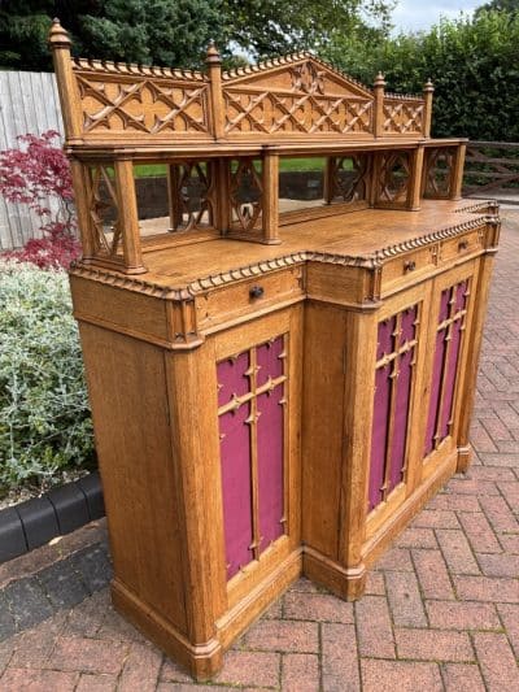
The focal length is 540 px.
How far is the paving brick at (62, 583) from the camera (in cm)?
257.4
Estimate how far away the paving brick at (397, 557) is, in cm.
277.7
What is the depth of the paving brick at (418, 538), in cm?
292.6
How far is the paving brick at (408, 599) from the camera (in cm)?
253.9
